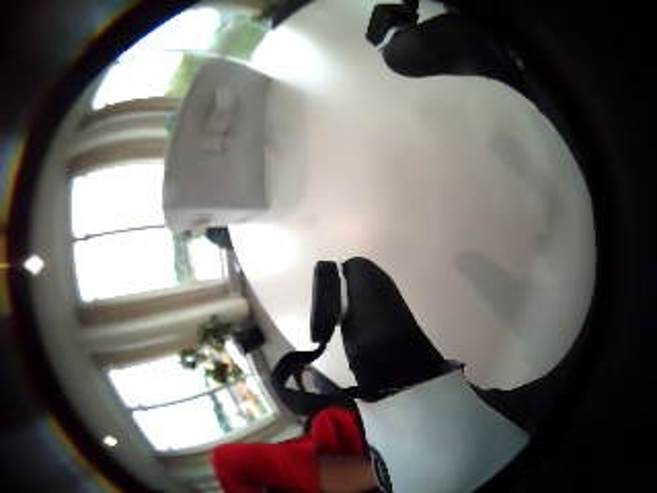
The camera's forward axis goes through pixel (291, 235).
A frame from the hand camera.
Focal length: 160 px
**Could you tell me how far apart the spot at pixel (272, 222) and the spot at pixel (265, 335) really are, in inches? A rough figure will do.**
~88 inches

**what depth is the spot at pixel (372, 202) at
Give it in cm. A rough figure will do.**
About 14 centimeters from the camera.

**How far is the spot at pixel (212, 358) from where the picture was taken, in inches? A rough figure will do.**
I'd say 65 inches.

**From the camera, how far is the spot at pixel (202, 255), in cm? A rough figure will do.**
The camera is 250 centimeters from the spot at pixel (202, 255).

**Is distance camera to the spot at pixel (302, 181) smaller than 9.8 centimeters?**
no

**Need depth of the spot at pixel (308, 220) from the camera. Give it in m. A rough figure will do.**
It's roughly 0.21 meters from the lens.

